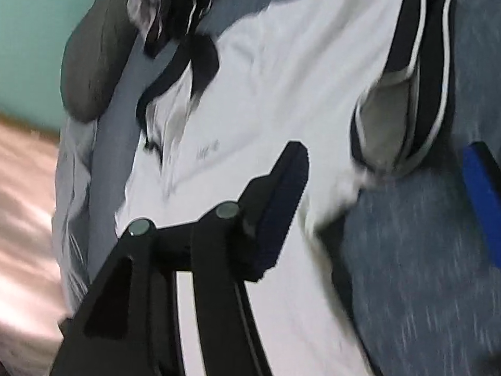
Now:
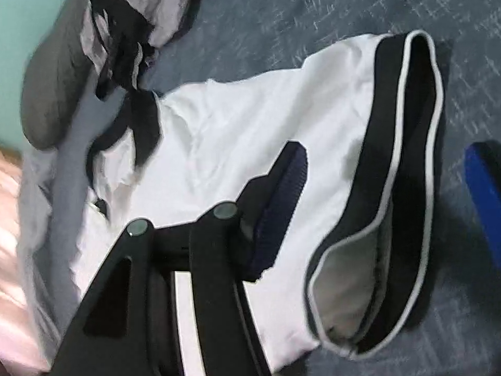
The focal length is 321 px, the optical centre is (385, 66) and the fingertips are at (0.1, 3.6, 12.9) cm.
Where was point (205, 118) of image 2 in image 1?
[265, 33]
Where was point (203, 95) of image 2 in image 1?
[262, 16]
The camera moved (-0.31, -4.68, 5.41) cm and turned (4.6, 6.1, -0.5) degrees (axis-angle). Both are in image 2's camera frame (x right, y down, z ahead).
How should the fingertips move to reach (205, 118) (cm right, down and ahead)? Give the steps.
Same point in image 1: (265, 33)
Lens distortion: too large to triangulate
Depth by eye ≈ 20.5 cm
Right of the camera ≈ -13.2 cm
Down from the camera ≈ 3.8 cm
Offset = (right, down, depth) − fingertips = (-13.2, 3.8, 20.5) − (0.1, 3.6, 12.9) = (-13.3, 0.2, 7.6) cm
Is that point where the fingertips would close? no
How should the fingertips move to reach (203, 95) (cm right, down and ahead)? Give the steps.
Same point in image 1: (262, 16)
Lens distortion: too large to triangulate
Depth by eye ≈ 22.0 cm
Right of the camera ≈ -14.2 cm
Down from the camera ≈ 2.2 cm
Offset = (right, down, depth) − fingertips = (-14.2, 2.2, 22.0) − (0.1, 3.6, 12.9) = (-14.3, -1.4, 9.1) cm
Is that point where the fingertips would close? no
